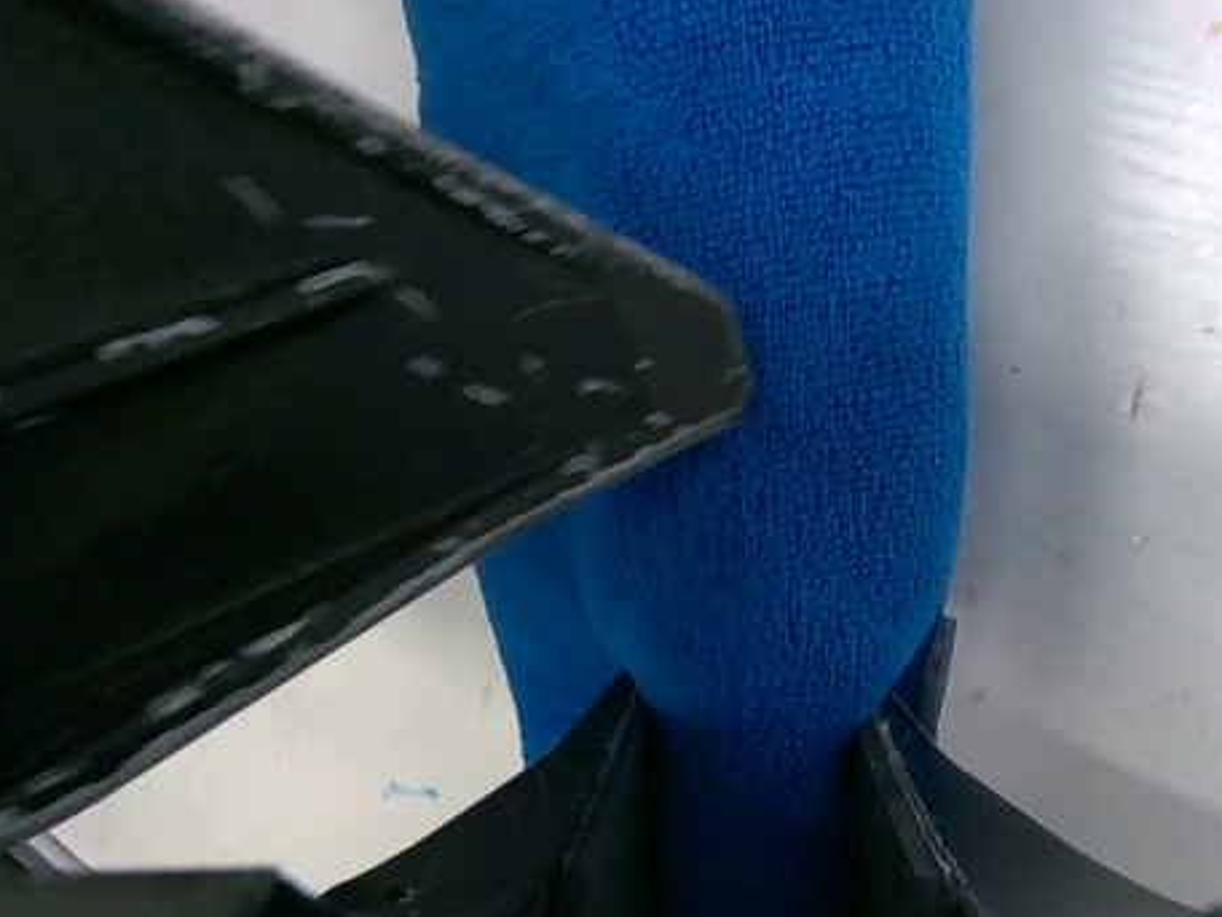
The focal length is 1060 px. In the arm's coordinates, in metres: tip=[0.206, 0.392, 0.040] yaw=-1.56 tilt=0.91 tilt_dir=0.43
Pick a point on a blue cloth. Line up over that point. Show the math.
Blue cloth: at (738, 87)
Spot straight below the gripper: (836, 672)
Gap right in the image ≈ 0.019 m, ignoring height (the point only appears left of the landing spot because of the viewpoint)
Gap up in the image ≈ 0.069 m
Image right, in the arm's axes = (cos(yaw), sin(yaw)) = (cos(-1.56), sin(-1.56)) = (0.011, -1.000)
Image up, in the arm's axes = (-sin(yaw), cos(yaw)) = (1.000, 0.011)
Move = gap right · image right + gap up · image up = 0.019 · (0.011, -1.000) + 0.069 · (1.000, 0.011) = (0.069, -0.018) m
Target = tip + move = (0.206, 0.392) + (0.069, -0.018) = (0.275, 0.374) m
Length of the move = √(0.069² + (-0.018)²) = 0.071 m
Lined up before the move (within 0.02 m)? 0.071 ≥ 0.02, so no
